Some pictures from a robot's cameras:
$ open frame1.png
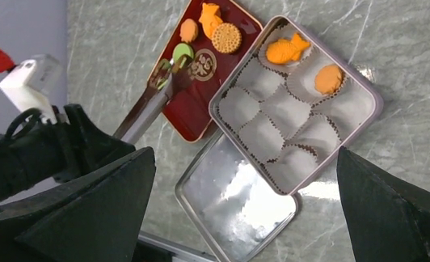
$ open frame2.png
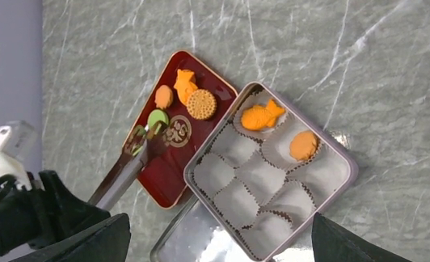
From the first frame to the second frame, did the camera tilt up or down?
up
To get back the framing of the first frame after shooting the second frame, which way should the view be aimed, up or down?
down
